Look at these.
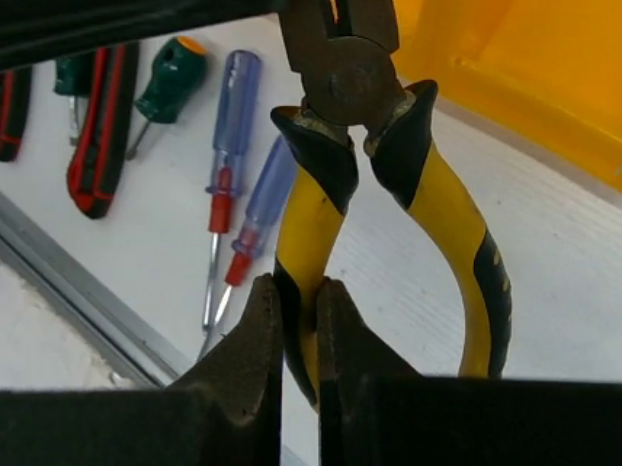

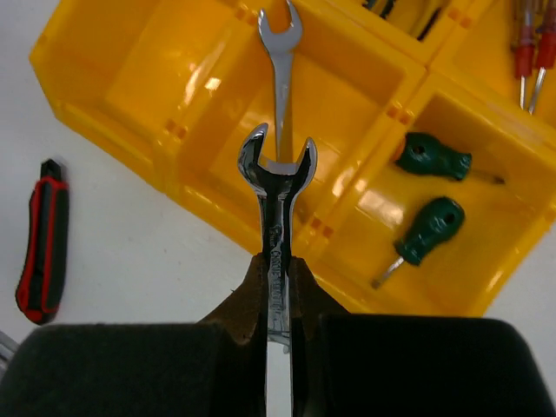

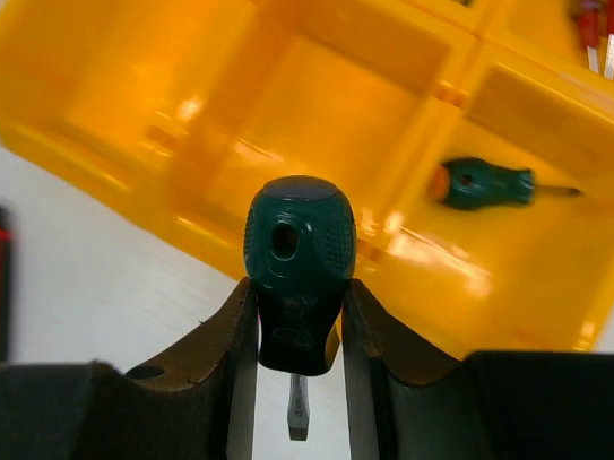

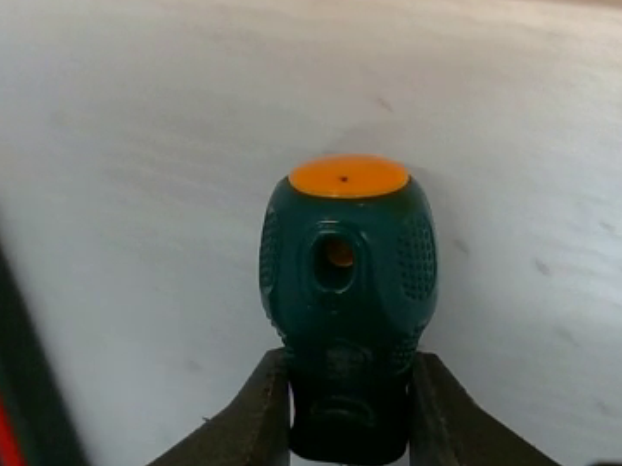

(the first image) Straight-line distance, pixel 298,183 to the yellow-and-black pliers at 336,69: 2.8 cm.
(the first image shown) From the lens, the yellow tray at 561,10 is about 29.8 cm away.
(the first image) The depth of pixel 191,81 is 37.4 cm.
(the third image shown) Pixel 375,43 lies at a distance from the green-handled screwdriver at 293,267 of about 19.4 cm.
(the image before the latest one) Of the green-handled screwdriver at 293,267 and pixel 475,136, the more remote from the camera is pixel 475,136.
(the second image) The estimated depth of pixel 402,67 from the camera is 21.6 cm.
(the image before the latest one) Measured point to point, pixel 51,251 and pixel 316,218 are 26.8 cm apart.
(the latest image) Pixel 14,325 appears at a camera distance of 15.9 cm.
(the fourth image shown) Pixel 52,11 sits 15.0 cm from the camera.
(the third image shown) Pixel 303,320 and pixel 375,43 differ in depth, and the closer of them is pixel 303,320.
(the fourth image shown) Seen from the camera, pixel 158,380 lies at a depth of 16.4 cm.
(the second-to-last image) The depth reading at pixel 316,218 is 11.6 cm.
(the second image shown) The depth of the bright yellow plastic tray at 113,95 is 31.3 cm.
